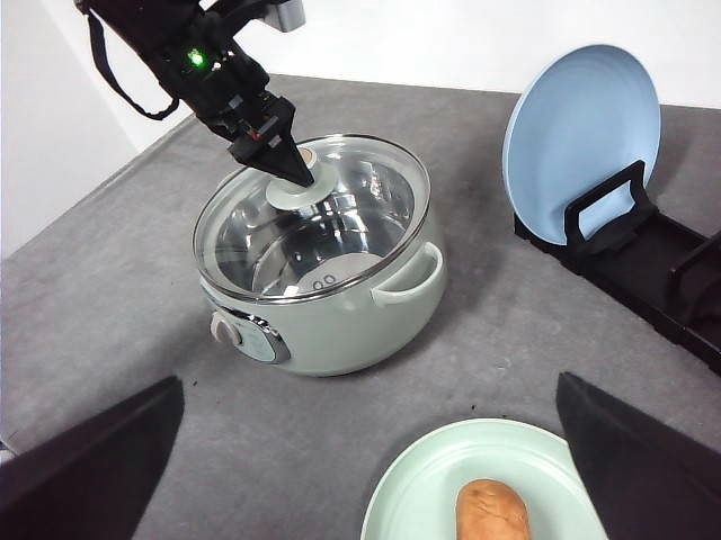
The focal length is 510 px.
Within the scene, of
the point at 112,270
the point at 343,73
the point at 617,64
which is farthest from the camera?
the point at 343,73

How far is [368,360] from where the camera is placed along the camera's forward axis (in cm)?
48.8

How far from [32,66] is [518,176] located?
129.8 centimetres

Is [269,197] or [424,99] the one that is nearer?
[269,197]

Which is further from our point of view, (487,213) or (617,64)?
(487,213)

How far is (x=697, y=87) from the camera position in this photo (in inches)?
26.45

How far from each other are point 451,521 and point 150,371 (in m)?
0.372

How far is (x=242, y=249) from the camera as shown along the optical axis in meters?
0.560

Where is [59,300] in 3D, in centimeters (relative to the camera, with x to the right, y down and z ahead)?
(-42.9, 4.5, 70.8)

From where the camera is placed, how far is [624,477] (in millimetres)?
90

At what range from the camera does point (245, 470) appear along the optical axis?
0.476 meters

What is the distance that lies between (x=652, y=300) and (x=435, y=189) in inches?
12.20

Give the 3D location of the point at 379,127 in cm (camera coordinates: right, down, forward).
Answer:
(1.4, -23.2, 83.7)

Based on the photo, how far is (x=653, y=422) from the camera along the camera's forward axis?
9.6cm

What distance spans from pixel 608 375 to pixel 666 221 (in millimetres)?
195

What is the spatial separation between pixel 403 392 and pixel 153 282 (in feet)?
1.286

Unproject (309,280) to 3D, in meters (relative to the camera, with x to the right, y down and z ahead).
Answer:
(-0.073, 0.015, 0.608)

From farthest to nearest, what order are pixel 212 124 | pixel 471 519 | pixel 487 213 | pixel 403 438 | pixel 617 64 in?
pixel 487 213
pixel 617 64
pixel 403 438
pixel 212 124
pixel 471 519

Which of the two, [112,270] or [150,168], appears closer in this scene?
[112,270]

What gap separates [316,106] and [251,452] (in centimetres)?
65.4

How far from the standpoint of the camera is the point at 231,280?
19.94 inches

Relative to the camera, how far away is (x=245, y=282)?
54.3 centimetres

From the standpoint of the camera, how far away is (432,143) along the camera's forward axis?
2.528 ft
